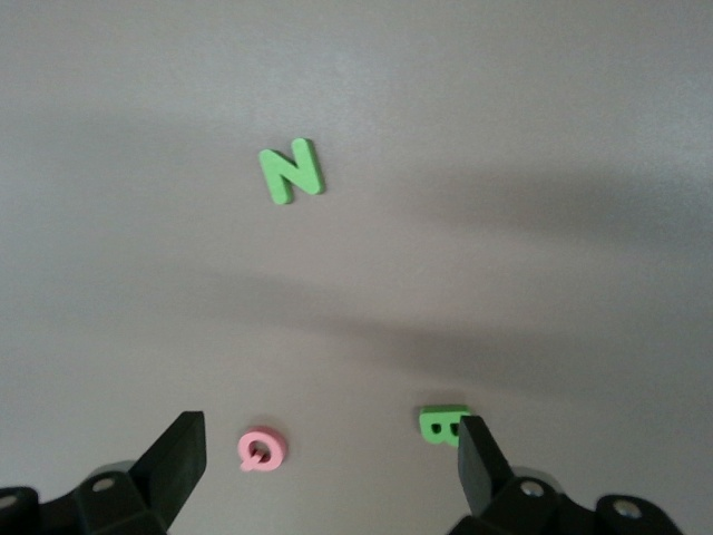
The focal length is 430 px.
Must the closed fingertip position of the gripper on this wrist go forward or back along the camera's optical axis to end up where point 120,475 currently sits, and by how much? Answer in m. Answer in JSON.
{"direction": "back", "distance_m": 0.055}

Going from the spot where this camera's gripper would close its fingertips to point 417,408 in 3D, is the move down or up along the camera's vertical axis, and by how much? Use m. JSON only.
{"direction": "down", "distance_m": 0.024}

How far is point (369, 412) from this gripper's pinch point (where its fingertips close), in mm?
123

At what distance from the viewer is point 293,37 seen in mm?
229

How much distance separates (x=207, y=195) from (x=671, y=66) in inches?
9.90

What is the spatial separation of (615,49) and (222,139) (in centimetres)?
21.0

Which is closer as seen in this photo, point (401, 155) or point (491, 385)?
point (401, 155)

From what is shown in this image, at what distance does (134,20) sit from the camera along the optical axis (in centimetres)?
24.3

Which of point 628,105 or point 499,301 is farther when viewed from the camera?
point 499,301

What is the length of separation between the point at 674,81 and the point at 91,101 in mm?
318

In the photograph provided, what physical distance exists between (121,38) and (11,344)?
0.244 m

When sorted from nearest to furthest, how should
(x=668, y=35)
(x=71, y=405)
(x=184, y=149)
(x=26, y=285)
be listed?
(x=668, y=35)
(x=184, y=149)
(x=26, y=285)
(x=71, y=405)

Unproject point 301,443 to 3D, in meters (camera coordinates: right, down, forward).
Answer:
(-0.041, 0.119, 0.299)

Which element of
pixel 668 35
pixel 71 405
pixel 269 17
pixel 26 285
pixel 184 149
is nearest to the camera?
pixel 668 35

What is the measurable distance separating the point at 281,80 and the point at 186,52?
0.191 ft

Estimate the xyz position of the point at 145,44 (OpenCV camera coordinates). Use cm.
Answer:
(-12.3, -13.1, 24.5)

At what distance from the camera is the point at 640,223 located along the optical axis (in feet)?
0.724

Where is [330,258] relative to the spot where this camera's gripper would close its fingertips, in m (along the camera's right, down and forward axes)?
(-0.007, -0.071, 0.094)

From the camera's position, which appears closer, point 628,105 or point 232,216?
point 628,105

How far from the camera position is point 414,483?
0.290 metres

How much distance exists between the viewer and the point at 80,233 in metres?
0.288

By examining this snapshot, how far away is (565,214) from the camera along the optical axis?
227mm

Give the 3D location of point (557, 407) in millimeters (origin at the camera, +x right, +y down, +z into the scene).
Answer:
(118, 81, 256)

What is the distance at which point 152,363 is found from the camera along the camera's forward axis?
0.306 meters

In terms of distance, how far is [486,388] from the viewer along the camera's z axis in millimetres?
262

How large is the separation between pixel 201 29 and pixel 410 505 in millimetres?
325

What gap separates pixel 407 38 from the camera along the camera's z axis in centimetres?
21.9
